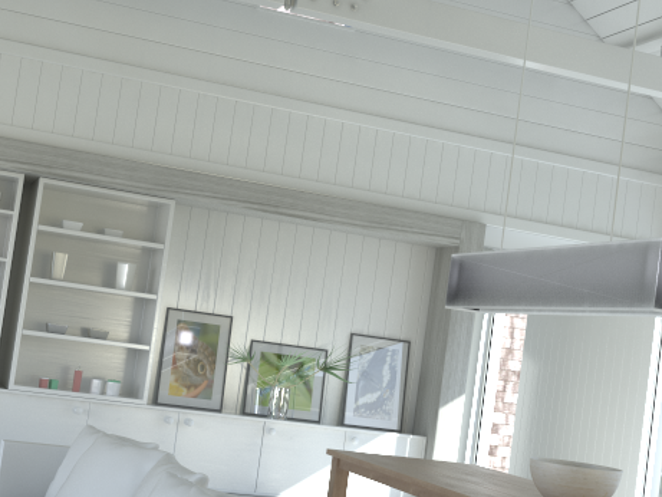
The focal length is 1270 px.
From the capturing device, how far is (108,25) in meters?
8.76

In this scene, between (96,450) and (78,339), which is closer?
(96,450)

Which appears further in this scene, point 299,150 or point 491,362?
point 491,362

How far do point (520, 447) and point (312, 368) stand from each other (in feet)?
10.6

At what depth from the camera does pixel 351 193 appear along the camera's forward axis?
9.29m

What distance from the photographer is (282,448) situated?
913 centimetres

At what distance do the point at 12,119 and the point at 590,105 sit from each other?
444 centimetres

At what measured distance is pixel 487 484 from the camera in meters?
5.91

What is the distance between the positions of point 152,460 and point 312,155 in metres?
3.82

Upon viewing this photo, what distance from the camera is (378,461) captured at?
6.45 metres

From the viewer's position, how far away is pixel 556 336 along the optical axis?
38.1 feet

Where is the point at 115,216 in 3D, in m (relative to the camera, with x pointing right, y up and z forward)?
(-1.56, 0.23, 9.23)

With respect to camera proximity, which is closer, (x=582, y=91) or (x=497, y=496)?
(x=497, y=496)

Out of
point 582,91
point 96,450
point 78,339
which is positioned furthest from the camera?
point 582,91

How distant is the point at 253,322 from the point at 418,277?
1.37 meters

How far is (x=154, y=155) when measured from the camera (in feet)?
28.9

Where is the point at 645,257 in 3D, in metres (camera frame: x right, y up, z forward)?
(1.22, -0.04, 4.87)

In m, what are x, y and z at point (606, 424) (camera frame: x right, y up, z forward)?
(2.32, -1.48, 10.58)

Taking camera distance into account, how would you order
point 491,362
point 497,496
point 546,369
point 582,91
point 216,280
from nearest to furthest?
point 497,496
point 216,280
point 582,91
point 546,369
point 491,362

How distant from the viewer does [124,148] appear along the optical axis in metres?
8.75

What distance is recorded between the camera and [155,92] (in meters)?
8.86

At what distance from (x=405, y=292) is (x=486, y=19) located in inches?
123

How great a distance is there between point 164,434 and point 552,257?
4.11 metres
